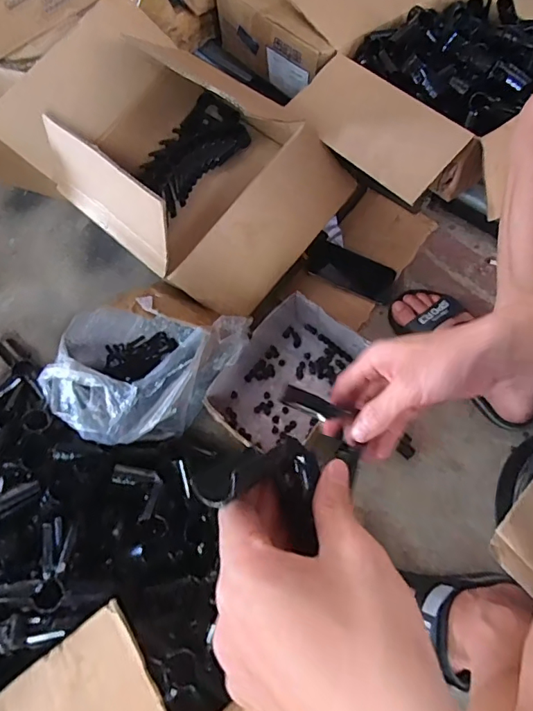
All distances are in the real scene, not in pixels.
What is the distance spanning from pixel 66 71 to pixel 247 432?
25.84 inches

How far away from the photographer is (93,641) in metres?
0.57

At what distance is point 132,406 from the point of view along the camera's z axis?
62.6cm

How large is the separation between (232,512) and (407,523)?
500mm

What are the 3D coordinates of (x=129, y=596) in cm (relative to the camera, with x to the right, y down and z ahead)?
(-14.8, 25.4, 61.7)

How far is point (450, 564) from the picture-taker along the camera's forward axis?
67.2cm

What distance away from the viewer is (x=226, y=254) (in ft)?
2.23

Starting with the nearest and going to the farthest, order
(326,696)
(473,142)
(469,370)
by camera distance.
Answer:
1. (326,696)
2. (469,370)
3. (473,142)

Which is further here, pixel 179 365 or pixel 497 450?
pixel 497 450

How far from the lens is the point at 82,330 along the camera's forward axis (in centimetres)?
73.2

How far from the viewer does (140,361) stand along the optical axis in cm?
76.9

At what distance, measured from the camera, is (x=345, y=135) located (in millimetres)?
641

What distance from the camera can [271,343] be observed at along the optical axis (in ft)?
2.53

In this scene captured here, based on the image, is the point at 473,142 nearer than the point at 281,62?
Yes

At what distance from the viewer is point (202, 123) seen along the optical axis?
0.83 m

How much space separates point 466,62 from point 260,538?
0.71 metres

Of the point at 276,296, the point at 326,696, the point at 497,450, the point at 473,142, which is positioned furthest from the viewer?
the point at 276,296

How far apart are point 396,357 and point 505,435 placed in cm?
39.9

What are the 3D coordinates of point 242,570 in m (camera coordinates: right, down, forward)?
(-0.009, 0.086, 0.227)

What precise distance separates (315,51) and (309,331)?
1.502 feet

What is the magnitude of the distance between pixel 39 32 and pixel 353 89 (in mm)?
498

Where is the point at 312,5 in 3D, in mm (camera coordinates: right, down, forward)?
(78, -596, 693)

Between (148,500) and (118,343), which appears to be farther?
(118,343)
